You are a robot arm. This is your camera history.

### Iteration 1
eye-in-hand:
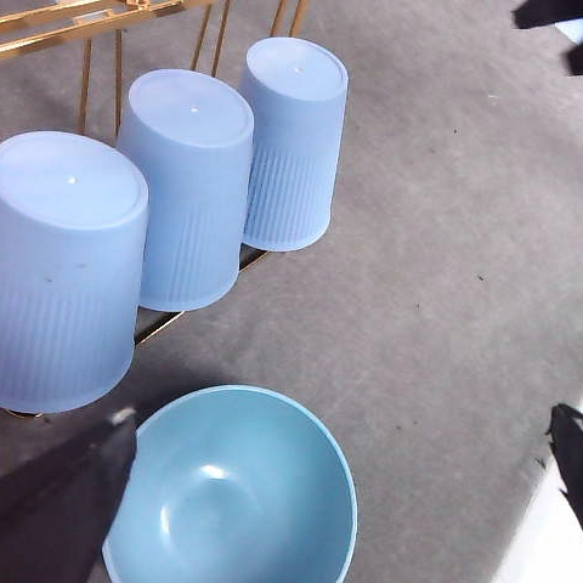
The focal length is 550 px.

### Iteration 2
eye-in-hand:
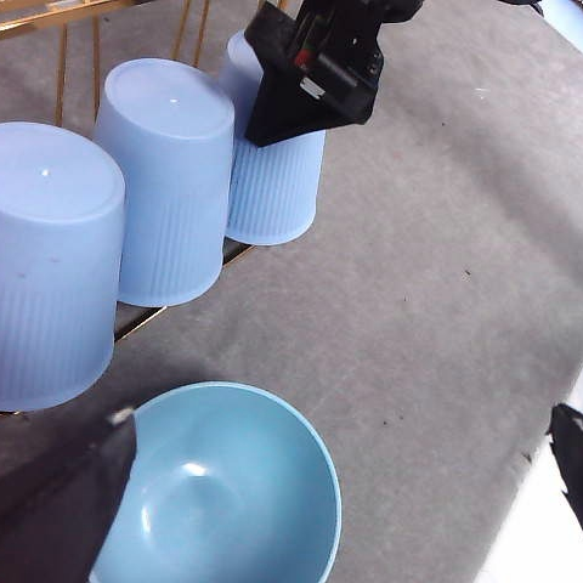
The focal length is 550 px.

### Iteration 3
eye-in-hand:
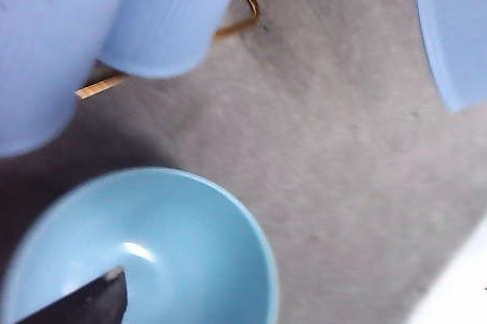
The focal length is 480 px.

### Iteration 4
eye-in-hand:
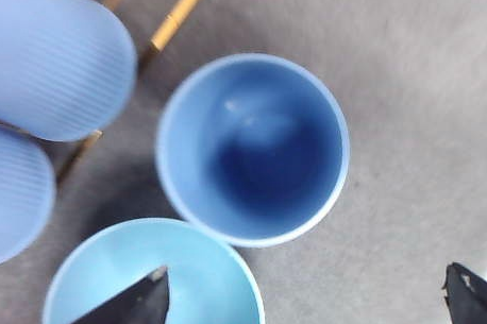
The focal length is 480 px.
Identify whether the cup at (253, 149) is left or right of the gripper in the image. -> left
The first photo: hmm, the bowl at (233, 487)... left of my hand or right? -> left
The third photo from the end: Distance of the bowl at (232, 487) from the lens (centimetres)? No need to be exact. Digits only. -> 31
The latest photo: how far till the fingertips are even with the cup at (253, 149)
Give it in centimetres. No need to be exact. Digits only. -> 20
